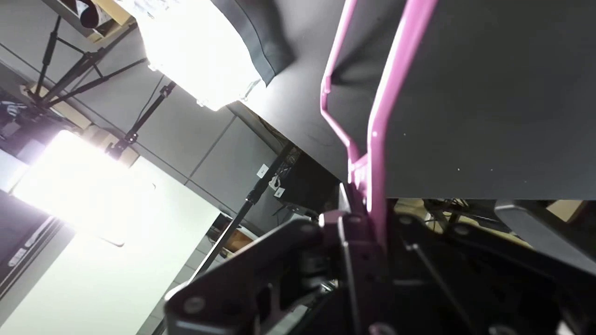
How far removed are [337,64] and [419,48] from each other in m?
0.088

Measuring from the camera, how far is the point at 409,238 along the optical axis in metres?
0.116

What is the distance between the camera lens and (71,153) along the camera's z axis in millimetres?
1080

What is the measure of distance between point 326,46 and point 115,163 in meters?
1.088

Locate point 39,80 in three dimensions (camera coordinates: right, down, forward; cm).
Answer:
(-135.1, -46.2, 178.1)

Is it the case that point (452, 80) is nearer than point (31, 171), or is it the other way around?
point (452, 80)

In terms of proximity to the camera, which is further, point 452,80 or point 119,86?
point 119,86

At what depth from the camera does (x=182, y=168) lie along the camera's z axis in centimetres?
249.4

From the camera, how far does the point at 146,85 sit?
2.247m

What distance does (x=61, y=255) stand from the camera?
2.340 metres

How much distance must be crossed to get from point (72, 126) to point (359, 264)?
243.1cm

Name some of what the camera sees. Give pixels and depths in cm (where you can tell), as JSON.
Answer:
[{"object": "table", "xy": [489, 107], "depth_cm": 25.9}, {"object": "hanger", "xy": [395, 74]}]

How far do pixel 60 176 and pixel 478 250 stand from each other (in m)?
1.244

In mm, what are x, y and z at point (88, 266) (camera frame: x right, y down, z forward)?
(-1509, 697, 2443)

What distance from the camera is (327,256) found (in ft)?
0.402

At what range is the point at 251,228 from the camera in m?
2.854

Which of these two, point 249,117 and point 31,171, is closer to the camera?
point 31,171

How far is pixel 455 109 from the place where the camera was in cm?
28.1
